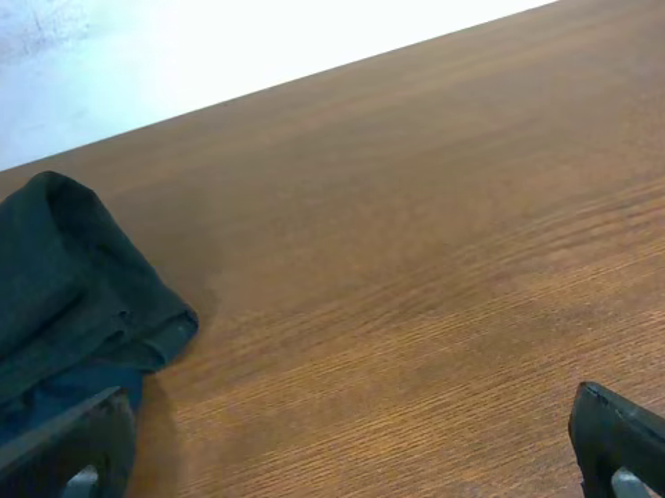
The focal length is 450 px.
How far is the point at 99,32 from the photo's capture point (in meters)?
0.510

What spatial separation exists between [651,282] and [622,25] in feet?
1.342

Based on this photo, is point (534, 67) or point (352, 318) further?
point (534, 67)

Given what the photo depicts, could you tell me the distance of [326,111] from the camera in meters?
0.505

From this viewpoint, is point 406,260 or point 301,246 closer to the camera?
point 406,260

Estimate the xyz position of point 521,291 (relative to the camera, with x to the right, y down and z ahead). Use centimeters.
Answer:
(11.8, 2.6, 27.4)

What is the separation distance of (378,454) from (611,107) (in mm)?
370

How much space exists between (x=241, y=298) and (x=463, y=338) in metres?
0.155

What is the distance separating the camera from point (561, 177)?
1.116 feet

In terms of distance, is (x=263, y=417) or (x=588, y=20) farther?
(x=588, y=20)

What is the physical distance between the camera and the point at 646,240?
0.281 meters

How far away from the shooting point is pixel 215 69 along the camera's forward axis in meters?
0.563

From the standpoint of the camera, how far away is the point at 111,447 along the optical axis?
3.50 inches

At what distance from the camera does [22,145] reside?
56.6 centimetres

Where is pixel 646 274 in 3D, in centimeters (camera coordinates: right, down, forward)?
(19.1, 1.6, 26.2)

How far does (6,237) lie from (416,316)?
0.270 meters

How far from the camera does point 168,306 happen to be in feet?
0.986
